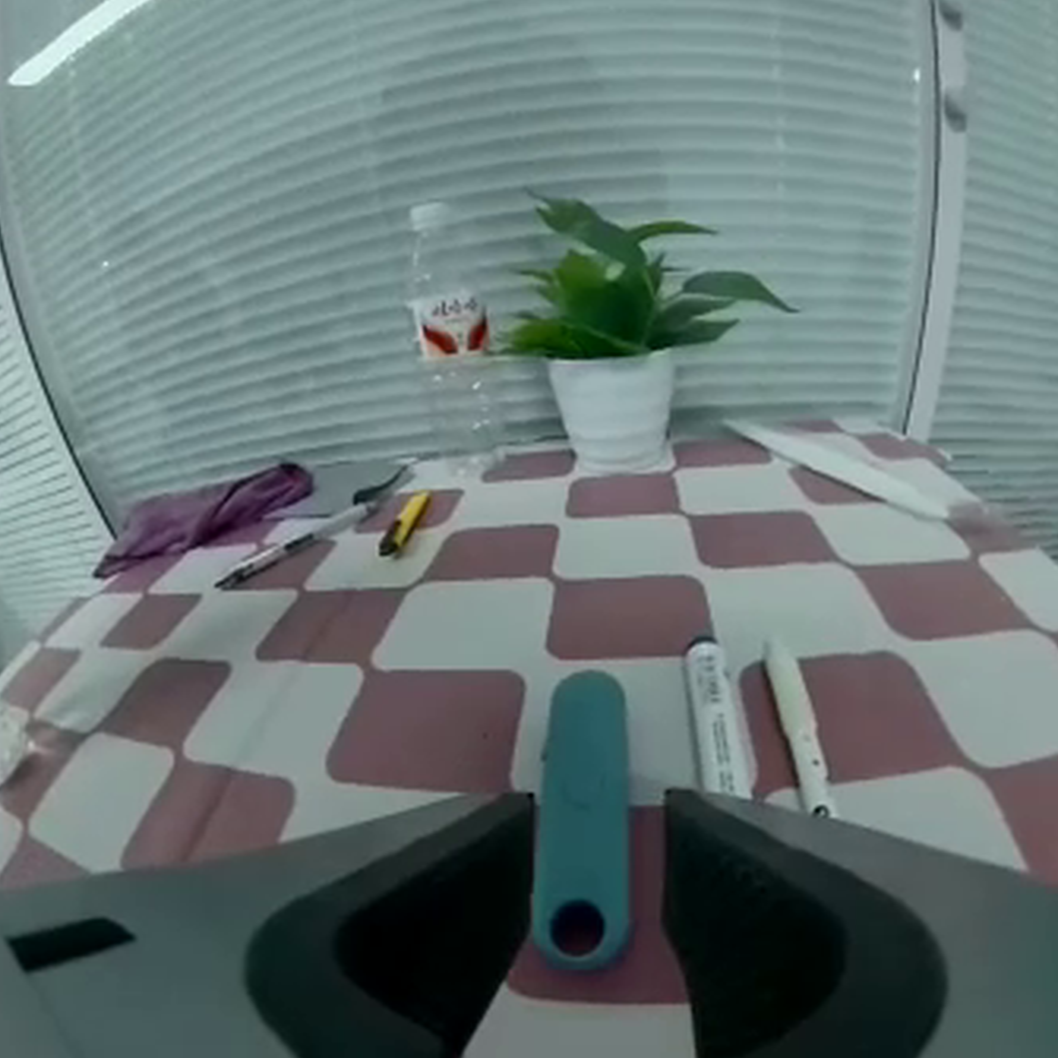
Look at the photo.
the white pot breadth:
0.084 meters
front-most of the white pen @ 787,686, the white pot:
the white pen
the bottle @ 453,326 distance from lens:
0.350 meters
